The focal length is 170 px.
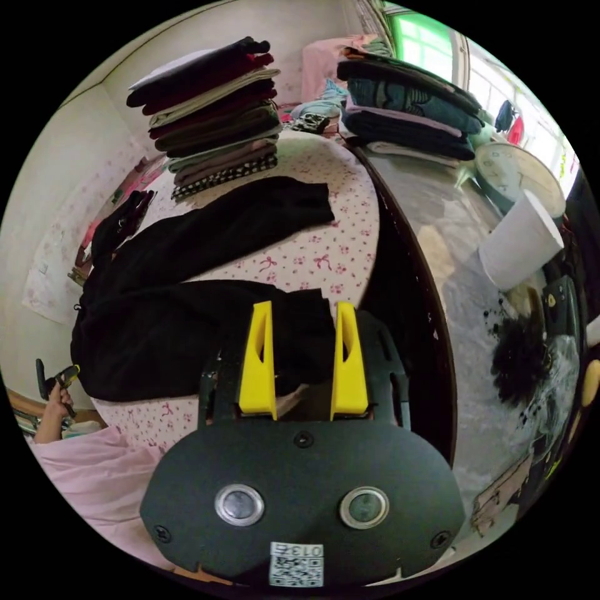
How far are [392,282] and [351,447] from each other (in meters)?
0.279

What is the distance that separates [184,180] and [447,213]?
0.719 metres

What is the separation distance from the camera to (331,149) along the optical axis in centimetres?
43.7

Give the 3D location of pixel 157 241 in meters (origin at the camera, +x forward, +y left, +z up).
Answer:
(0.364, 0.395, 0.172)

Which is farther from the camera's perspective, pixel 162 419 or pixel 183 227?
pixel 183 227

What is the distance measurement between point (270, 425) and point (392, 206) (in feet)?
1.302

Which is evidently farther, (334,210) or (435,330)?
(334,210)

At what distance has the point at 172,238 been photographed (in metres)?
0.324

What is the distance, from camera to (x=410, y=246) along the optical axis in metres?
0.264

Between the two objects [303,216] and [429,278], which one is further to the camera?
[303,216]

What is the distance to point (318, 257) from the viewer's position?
0.290 metres

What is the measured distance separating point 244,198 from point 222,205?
0.051 metres

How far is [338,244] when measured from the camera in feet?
0.966

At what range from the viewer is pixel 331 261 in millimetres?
284

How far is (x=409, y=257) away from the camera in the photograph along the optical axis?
0.276 meters

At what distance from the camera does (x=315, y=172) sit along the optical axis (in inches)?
15.23

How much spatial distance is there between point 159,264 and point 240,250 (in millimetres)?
218

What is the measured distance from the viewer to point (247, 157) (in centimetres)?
39.1

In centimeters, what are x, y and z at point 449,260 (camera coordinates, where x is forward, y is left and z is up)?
(21.7, -23.8, 7.0)

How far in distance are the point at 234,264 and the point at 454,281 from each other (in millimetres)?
378

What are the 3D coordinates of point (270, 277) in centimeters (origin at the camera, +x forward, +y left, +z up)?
(28.9, 5.2, 4.5)
